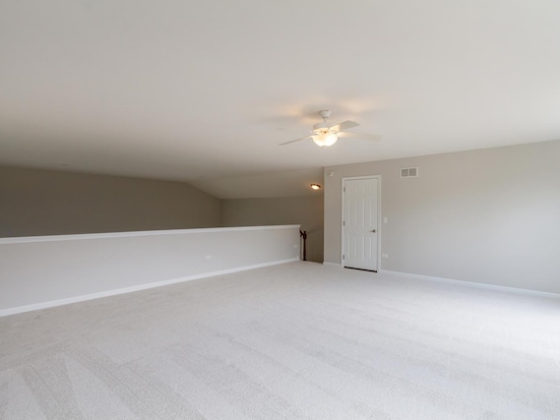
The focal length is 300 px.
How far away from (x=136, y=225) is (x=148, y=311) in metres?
6.46

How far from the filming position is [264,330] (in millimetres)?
3209

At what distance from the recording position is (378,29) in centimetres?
180

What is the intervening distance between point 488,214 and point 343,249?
9.21 ft

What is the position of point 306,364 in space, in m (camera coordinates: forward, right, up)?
(2.52, 0.22, -1.28)

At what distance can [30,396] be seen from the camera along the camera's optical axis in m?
2.10

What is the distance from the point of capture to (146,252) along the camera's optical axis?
500cm

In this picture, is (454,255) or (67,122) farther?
(454,255)

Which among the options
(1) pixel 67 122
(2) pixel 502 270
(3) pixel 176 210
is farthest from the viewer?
(3) pixel 176 210

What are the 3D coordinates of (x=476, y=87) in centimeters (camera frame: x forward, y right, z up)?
(258, 169, 106)

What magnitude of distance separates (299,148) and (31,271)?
4103 millimetres

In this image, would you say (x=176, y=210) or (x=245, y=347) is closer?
(x=245, y=347)

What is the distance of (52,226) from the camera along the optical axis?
808cm

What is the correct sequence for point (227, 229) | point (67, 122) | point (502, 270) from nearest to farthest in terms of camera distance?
point (67, 122), point (502, 270), point (227, 229)

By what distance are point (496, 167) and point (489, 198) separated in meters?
0.50

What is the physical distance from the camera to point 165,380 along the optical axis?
7.51 feet

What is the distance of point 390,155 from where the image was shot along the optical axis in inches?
222

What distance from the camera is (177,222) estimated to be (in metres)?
10.6

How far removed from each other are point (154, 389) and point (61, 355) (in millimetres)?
1109

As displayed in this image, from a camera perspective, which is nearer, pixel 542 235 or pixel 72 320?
pixel 72 320

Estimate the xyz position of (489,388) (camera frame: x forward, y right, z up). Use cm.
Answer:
(220, 154, -131)

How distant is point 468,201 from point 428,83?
3.35 meters

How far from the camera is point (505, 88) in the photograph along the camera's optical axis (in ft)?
8.49
